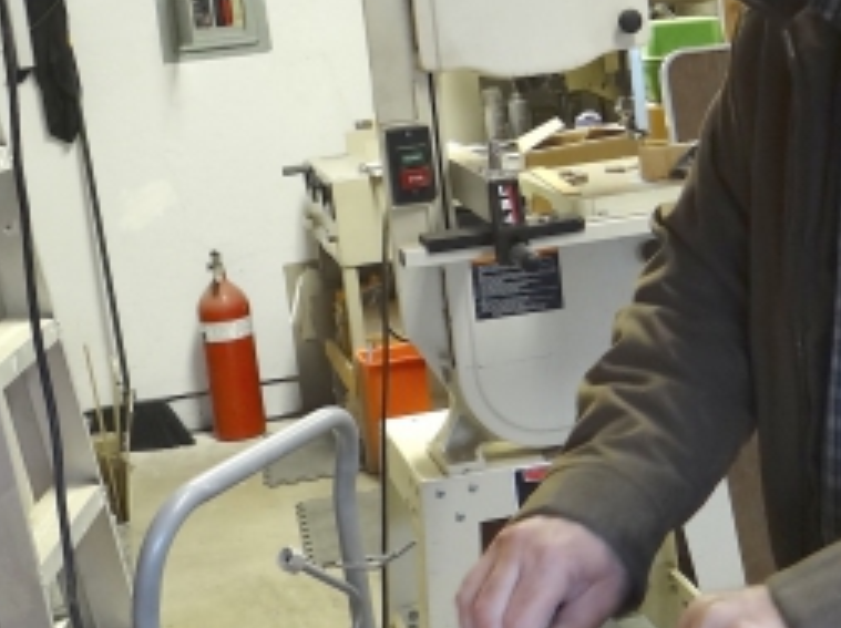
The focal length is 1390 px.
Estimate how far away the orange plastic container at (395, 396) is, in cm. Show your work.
Edges: (358, 349), (375, 470)
True size ≈ 34.0 cm
Apparent size = √((375 − 358)² + (470 − 349)²) = 122 px
Depth = focal length × true size / apparent size = 1390 × 34.0 / 122 = 387.4 cm
